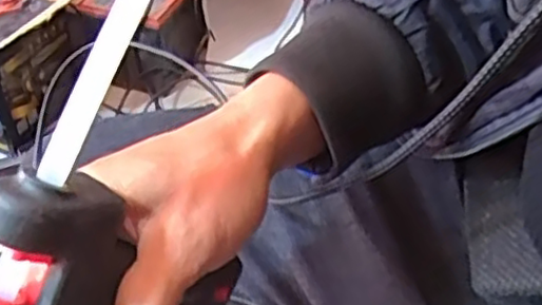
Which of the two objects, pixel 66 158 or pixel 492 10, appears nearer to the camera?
pixel 66 158

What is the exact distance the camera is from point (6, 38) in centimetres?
101.3

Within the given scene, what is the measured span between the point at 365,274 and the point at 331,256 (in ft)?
0.094

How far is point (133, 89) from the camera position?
1.244 metres

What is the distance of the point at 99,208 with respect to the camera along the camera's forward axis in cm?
27.1

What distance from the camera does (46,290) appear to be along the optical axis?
0.269m

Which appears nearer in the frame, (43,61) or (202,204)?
(202,204)

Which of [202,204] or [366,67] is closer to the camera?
[202,204]

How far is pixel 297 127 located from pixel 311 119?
0.036 feet

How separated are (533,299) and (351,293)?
0.102 m

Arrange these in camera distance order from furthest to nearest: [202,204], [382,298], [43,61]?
[43,61]
[382,298]
[202,204]

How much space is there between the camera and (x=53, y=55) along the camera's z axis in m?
1.149

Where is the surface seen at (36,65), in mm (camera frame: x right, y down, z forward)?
(-388, -142, 1132)

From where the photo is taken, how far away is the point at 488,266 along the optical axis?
1.331 feet

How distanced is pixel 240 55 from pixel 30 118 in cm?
42.5

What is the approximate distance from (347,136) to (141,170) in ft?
0.377

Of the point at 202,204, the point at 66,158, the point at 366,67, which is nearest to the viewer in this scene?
the point at 66,158

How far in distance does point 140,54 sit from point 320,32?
89.8 cm

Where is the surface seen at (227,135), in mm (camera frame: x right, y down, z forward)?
(-21, -8, 334)

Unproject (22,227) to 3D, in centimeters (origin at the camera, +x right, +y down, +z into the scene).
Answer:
(-8.8, 2.7, 24.4)

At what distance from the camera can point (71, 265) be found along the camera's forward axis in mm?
268

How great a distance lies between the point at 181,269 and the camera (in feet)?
0.967

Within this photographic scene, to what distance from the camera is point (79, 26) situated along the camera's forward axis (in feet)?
3.892
